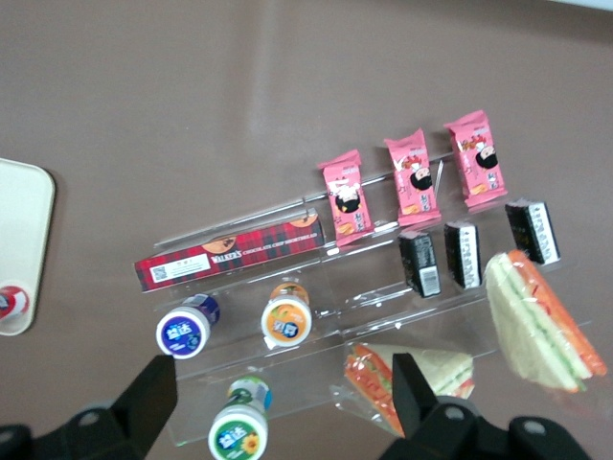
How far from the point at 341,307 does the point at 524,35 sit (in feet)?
1.62

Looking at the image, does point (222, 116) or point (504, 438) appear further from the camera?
point (222, 116)

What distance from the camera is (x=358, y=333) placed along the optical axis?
580 mm

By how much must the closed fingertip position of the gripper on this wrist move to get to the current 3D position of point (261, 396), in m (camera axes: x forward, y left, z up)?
(0.246, 0.043, -0.127)

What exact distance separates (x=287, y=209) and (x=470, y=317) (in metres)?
0.33

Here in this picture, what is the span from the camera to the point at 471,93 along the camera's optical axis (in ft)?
1.81

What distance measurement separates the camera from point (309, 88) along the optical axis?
1.806ft

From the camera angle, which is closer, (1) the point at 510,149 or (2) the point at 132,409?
(2) the point at 132,409

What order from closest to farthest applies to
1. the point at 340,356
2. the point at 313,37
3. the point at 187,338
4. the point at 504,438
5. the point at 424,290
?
the point at 504,438
the point at 187,338
the point at 424,290
the point at 313,37
the point at 340,356

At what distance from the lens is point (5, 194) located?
1.816ft

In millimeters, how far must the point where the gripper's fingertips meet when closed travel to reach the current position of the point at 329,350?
450

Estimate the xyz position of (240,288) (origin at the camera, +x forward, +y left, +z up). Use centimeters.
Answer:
(54.7, 10.3, -8.7)

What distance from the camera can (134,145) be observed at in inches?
21.82

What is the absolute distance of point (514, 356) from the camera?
1.283 feet

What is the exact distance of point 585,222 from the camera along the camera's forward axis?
570 millimetres

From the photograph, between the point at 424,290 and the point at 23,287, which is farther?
the point at 23,287

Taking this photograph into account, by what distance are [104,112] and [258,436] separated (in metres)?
0.50

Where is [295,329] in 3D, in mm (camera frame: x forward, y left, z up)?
(408, 17, -109)

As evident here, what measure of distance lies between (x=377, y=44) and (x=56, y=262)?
59.1cm

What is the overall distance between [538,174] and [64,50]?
740mm

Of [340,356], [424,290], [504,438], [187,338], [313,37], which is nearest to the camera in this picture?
[504,438]

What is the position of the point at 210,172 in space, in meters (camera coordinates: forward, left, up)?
(0.558, 0.152, 0.087)

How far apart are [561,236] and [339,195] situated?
36.6 cm

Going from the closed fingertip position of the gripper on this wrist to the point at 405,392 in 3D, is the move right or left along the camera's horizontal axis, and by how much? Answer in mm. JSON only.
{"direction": "right", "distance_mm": 40}

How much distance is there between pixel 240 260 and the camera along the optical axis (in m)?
0.46

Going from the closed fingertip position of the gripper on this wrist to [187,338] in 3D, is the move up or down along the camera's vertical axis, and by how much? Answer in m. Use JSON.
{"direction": "down", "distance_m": 0.065}

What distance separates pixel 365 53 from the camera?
54.8 cm
